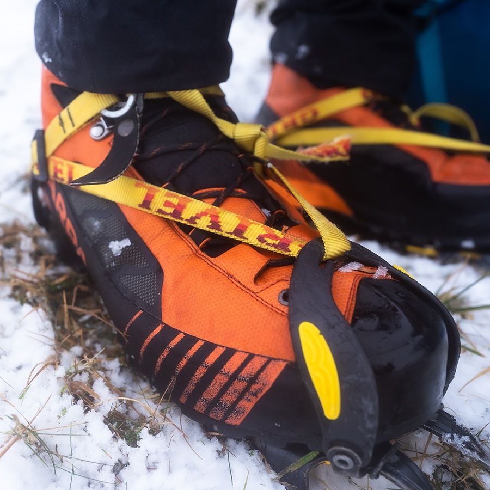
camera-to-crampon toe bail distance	36.6 centimeters.
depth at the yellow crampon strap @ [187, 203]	42.9 centimeters.
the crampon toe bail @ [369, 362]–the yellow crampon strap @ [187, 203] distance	13.8 centimeters.
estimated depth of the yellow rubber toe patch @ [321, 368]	36.8 centimeters.
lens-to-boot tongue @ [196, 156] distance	45.3 centimeters.
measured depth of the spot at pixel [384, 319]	38.0 centimeters.
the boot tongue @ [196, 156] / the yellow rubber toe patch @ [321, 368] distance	15.6 centimeters.
